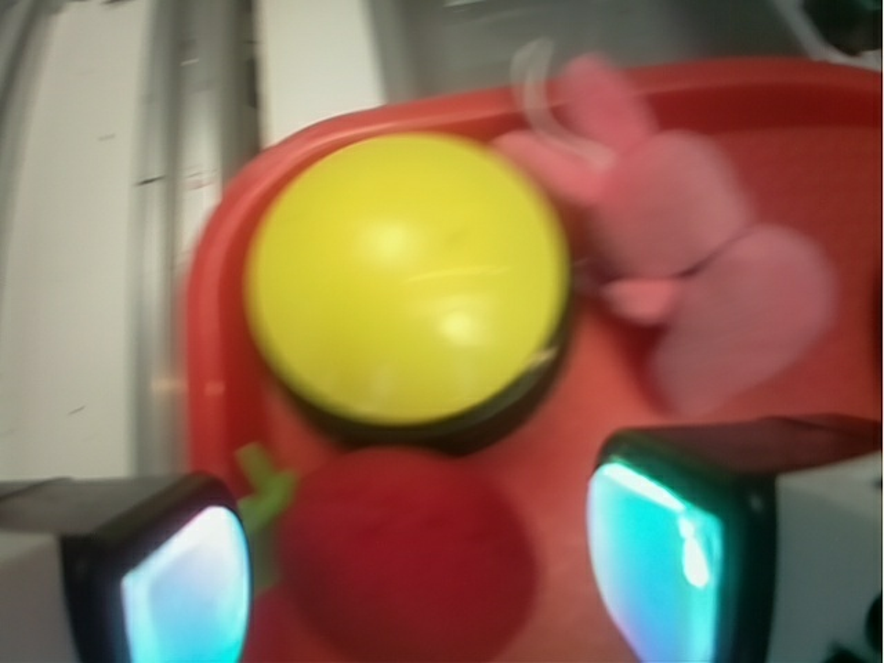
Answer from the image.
Range to the yellow button @ (406, 270) (cm)? Reply in plain English.
The camera is 9.5 centimetres from the yellow button @ (406, 270).
Wider than 4 centimetres? I mean the yellow button @ (406, 270). Yes or no?
yes
ok so the pink plush toy @ (738, 290) and the red tray @ (796, 123), which one is further away from the camera in this shot
Reply in plain English.
The red tray is the farther one.
